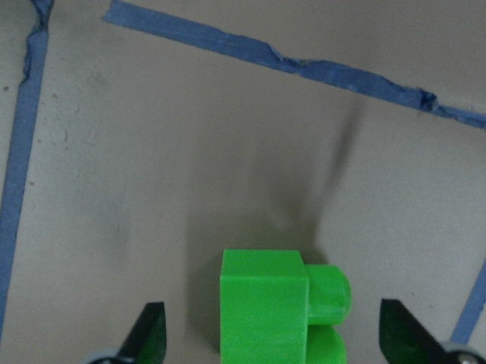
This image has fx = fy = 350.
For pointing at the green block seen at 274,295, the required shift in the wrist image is up.
